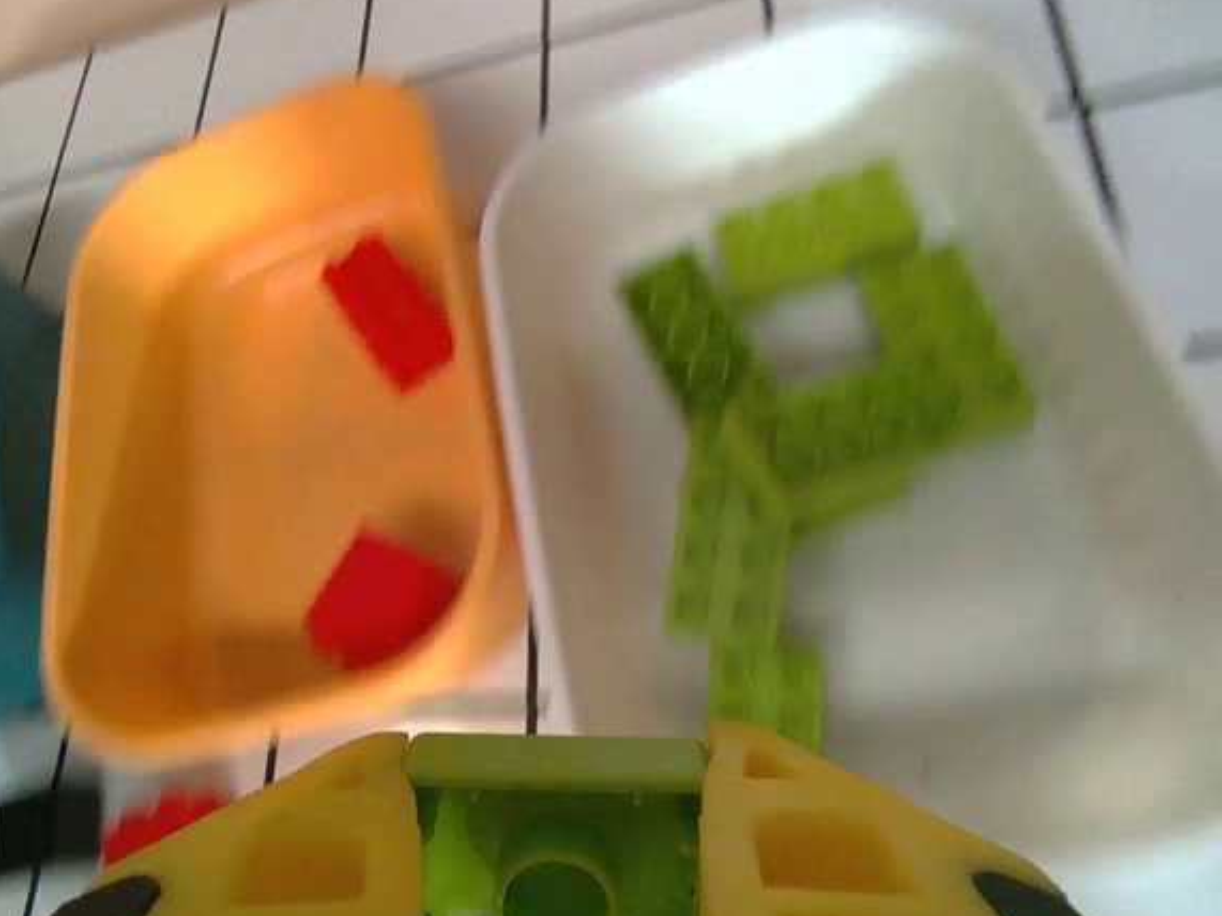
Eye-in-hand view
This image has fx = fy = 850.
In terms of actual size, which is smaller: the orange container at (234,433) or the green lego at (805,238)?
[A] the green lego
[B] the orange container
A
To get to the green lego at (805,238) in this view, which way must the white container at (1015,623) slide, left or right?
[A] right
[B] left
B
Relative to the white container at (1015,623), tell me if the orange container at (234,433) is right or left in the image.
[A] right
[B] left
B
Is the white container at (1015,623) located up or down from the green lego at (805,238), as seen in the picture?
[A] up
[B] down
B
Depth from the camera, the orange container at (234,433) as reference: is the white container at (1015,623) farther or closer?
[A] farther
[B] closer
B
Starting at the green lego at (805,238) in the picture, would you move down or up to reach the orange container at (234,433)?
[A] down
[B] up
A
